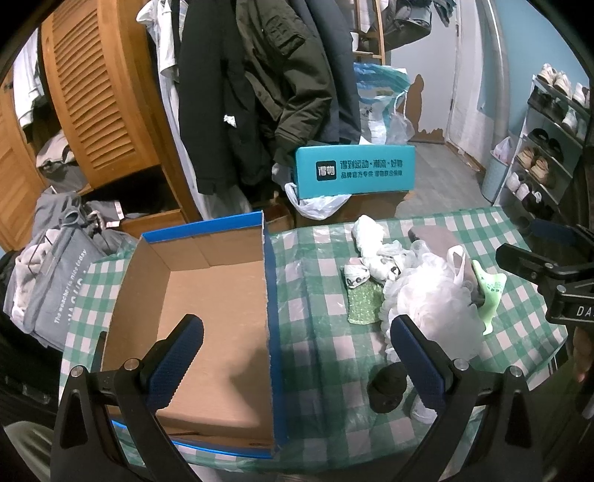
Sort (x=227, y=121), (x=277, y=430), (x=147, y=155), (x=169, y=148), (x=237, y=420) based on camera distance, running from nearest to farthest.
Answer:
1. (x=277, y=430)
2. (x=237, y=420)
3. (x=227, y=121)
4. (x=147, y=155)
5. (x=169, y=148)

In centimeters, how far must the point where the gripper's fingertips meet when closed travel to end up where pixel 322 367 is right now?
18.8

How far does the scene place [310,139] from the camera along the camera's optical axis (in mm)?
522

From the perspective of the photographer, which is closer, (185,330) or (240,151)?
(185,330)

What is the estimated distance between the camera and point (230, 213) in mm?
846

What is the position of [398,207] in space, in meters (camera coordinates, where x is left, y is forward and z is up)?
(-0.502, 1.017, 0.207)

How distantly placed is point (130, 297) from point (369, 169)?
0.60 meters

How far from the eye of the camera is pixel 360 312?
321 mm

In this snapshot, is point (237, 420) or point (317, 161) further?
point (317, 161)

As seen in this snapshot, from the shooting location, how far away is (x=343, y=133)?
54.7 centimetres

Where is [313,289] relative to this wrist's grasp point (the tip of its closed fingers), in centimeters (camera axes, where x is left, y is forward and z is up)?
(-2.7, 21.7, -2.6)

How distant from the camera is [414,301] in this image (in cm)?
22.5

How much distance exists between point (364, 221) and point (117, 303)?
1.382 ft

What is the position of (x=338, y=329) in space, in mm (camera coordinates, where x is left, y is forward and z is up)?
(-60, 308, -113)

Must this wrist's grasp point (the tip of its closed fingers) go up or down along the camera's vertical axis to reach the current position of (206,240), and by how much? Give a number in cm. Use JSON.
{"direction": "up", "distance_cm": 5.0}

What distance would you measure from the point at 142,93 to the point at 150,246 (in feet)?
1.72

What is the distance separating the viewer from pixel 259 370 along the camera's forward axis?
0.935 ft

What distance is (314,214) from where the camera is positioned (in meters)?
0.59

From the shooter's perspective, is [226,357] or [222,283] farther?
[222,283]

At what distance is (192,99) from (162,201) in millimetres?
687

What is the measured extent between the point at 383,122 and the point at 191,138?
1.746 ft

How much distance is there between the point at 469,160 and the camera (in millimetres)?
1306

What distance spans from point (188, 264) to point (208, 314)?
0.11 metres

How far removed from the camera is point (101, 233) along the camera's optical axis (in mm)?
722

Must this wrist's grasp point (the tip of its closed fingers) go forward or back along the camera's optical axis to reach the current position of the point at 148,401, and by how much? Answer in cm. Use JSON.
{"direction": "back", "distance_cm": 8.0}

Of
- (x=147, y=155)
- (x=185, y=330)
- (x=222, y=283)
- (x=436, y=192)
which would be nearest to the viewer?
(x=185, y=330)

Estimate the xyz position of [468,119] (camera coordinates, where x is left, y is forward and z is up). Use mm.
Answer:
(-1325, 1151, 1003)
